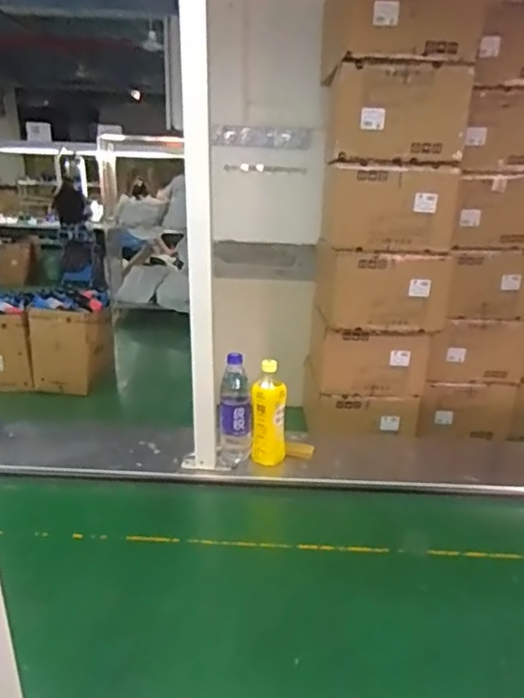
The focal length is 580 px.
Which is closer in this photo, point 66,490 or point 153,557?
point 153,557

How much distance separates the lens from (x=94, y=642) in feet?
2.32

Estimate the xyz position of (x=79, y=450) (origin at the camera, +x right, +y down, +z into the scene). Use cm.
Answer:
(-38.6, 22.7, 122.4)

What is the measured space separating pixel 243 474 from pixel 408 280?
1.75m

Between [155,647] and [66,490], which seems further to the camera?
[66,490]

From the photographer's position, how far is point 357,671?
68.5 centimetres

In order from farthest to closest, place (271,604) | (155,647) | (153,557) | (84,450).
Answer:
(84,450) → (153,557) → (271,604) → (155,647)

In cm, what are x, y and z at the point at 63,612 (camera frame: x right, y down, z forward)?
(-27.3, 36.3, 74.8)

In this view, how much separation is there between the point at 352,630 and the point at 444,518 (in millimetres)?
368

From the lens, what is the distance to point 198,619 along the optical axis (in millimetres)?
768

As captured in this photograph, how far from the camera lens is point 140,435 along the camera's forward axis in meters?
1.31

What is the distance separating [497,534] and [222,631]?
540 millimetres

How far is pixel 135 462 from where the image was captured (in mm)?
1195

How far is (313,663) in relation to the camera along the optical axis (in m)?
0.70

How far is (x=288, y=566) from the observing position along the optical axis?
0.90 metres

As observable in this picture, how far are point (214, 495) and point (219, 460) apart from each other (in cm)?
7.5

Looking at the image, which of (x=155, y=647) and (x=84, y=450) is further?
(x=84, y=450)

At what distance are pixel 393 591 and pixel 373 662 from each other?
16.2 centimetres

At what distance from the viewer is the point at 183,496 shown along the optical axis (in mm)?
1135

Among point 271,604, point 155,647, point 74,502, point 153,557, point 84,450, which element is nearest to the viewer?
point 155,647

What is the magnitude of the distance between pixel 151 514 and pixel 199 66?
770mm

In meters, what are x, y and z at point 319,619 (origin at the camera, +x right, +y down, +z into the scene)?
(0.082, 0.391, 0.775)

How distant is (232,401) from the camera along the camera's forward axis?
118.5 cm
